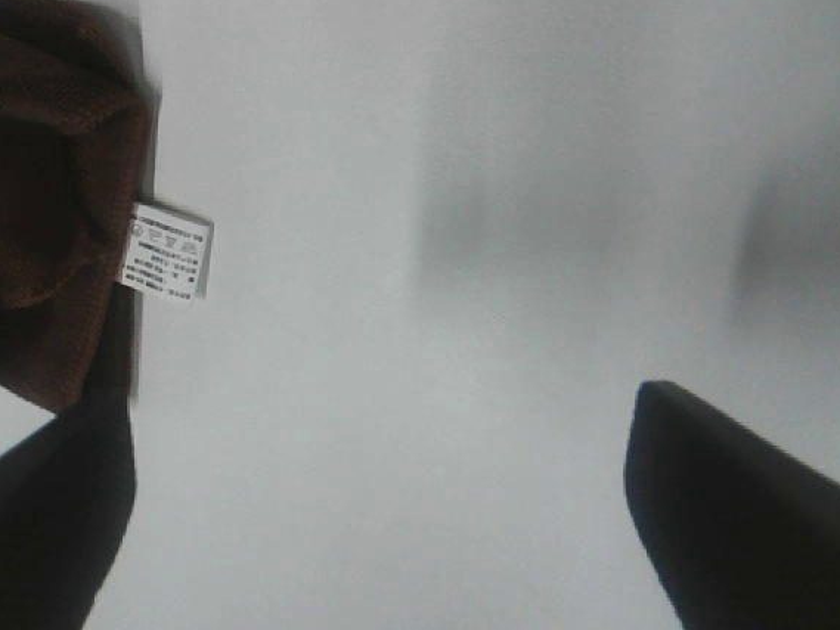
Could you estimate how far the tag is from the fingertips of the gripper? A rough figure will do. Around 12cm
